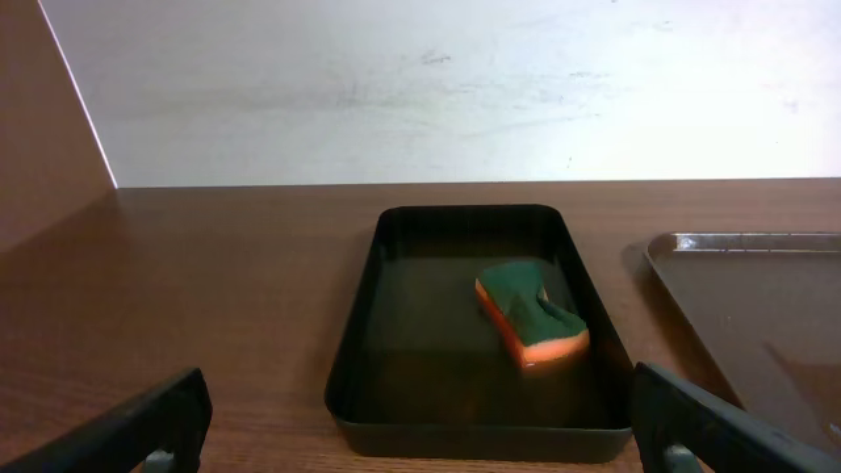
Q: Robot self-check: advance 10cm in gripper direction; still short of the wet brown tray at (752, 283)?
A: yes
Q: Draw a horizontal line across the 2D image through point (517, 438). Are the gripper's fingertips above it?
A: Yes.
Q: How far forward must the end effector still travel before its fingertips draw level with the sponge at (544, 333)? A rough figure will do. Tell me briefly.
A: Close to 17cm.
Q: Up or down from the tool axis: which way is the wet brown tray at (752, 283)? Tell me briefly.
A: Move the gripper down.
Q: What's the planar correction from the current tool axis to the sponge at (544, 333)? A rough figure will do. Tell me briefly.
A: It's 9cm right and 12cm down in the gripper's frame.
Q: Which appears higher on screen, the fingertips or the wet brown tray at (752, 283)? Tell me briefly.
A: The wet brown tray at (752, 283) is higher in the photo.
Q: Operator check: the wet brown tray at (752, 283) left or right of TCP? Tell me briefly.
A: right
